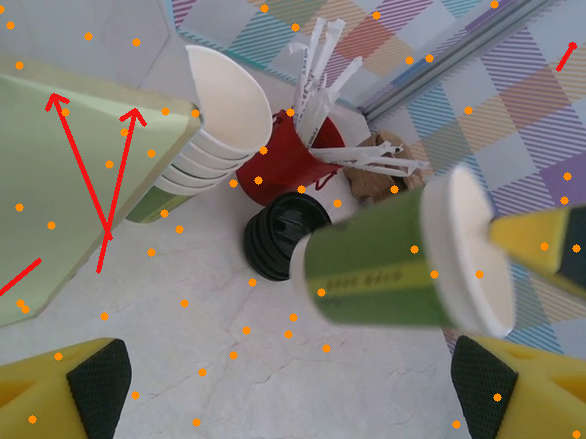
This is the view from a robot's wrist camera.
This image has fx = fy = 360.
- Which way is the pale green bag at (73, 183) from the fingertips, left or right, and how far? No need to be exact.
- left 6 centimeters
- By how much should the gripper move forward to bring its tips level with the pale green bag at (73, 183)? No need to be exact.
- 3 centimeters
